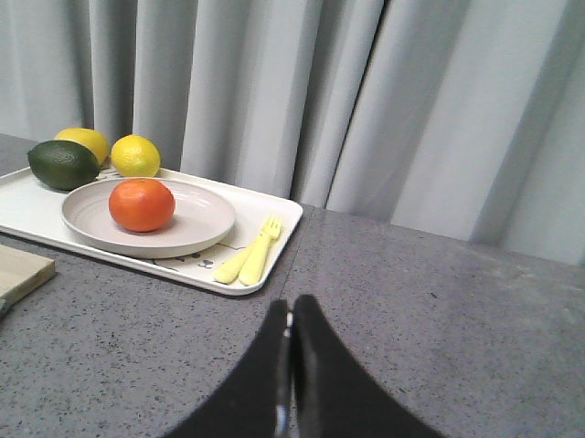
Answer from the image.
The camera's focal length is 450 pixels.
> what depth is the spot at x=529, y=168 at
65.2 cm
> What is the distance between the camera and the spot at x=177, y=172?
71.3 cm
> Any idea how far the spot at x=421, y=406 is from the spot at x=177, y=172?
50.7 cm
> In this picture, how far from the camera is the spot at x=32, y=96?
74.1 cm
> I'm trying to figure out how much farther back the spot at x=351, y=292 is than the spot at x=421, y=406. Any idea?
13.9 cm
